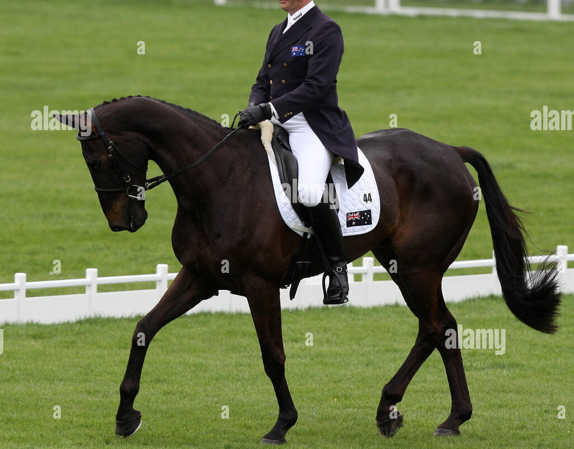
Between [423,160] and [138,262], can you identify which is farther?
[138,262]

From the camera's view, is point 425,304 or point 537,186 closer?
point 425,304

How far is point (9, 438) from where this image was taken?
698 cm

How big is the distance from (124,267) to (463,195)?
594 cm

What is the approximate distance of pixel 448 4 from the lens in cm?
2679

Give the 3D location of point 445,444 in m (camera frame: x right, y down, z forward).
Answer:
(1.03, 1.43, 7.00)

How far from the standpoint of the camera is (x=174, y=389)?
27.0 feet

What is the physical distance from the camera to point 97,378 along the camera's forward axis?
8.47 m

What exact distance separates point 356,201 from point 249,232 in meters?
0.82

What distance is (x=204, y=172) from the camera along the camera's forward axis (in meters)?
6.63

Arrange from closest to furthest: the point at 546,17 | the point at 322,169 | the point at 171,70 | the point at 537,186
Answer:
the point at 322,169
the point at 537,186
the point at 171,70
the point at 546,17

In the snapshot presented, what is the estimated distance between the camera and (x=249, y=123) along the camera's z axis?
6.62 meters

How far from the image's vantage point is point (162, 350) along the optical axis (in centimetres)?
944

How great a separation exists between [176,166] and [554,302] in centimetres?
291

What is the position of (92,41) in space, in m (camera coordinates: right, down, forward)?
(-4.19, -3.96, 23.42)

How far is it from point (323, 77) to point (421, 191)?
1156mm

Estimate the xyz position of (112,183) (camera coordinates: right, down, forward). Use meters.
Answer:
(-1.05, -0.25, 6.53)

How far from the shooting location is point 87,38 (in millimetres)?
23598

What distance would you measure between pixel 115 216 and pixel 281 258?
1.05 meters

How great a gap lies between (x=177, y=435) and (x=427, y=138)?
270 centimetres

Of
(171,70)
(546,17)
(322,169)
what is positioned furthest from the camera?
(546,17)

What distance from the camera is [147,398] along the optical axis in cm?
798

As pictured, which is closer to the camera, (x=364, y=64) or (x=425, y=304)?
(x=425, y=304)
